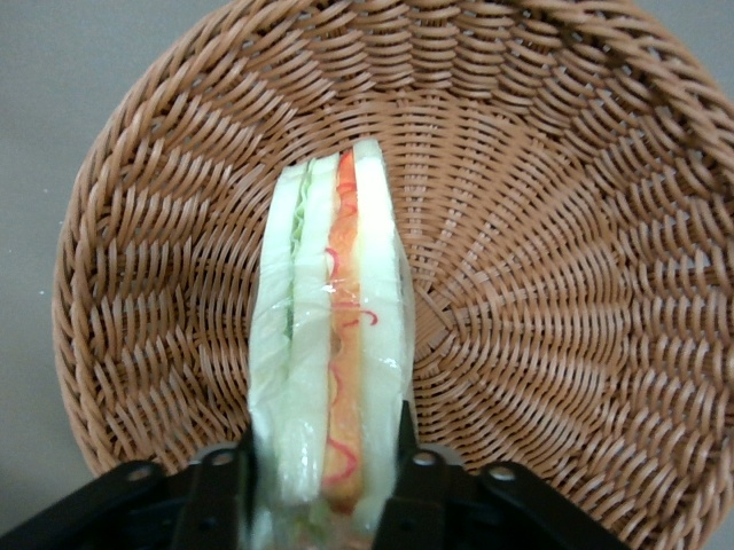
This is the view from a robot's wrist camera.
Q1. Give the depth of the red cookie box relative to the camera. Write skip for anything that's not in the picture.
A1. skip

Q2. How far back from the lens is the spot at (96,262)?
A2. The camera is 17.9 centimeters from the spot at (96,262).

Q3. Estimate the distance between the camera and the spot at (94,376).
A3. The depth is 18.5 centimeters.

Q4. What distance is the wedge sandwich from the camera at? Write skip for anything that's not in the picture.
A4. The camera is 14.0 centimeters from the wedge sandwich.

